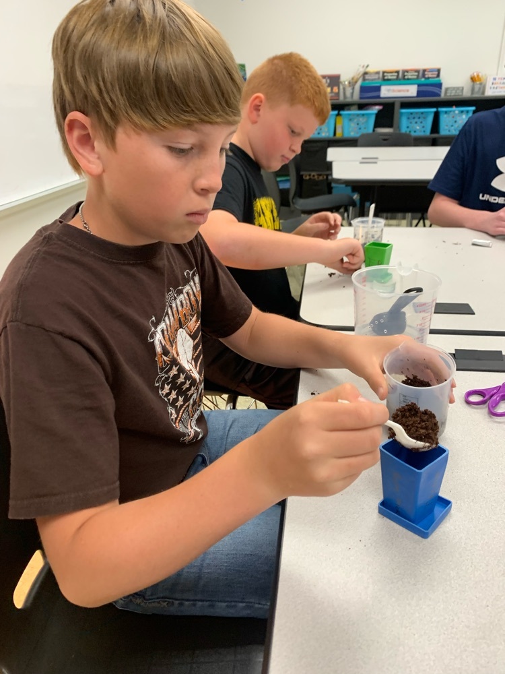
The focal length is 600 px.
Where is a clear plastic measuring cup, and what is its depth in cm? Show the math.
Position in the image: (425, 371)
Endpoints: (398, 347), (446, 418)
Apparent span = √((446 - 398)² + (418 - 347)²) = 86 px
Physical span ≈ 8.2 cm
Distance from the camera = focal length · physical span / apparent span = 600 · 8.2 / 86 = 57.2 cm
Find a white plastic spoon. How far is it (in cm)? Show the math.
Position in the image: (403, 435)
Endpoints: (337, 400), (429, 449)
Apparent span = √((429 - 337)² + (449 - 400)²) = 104 px
Physical span ≈ 8.2 cm
Distance from the camera = focal length · physical span / apparent span = 600 · 8.2 / 104 = 47.3 cm
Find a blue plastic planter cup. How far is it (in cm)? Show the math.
Position in the image: (413, 486)
Endpoints: (394, 439), (424, 537)
Apparent span = √((424 - 394)² + (537 - 439)²) = 102 px
Physical span ≈ 8.0 cm
Distance from the camera = focal length · physical span / apparent span = 600 · 8.0 / 102 = 47.1 cm
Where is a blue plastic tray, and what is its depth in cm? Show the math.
Position in the image: (424, 523)
Endpoints: (381, 514), (446, 515)
Apparent span = √((446 - 381)² + (515 - 514)²) = 65 px
Physical span ≈ 5.2 cm
Distance from the camera = focal length · physical span / apparent span = 600 · 5.2 / 65 = 48.0 cm
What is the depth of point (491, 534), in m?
0.46
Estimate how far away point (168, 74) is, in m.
0.46
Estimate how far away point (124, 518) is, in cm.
42.8
